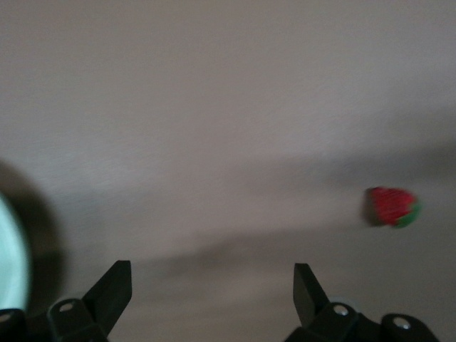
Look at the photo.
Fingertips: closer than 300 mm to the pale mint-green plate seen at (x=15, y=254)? yep
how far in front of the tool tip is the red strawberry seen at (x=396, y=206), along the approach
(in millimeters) 55
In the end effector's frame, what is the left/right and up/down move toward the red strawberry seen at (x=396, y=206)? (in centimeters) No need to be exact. 14 to the right; 3 up
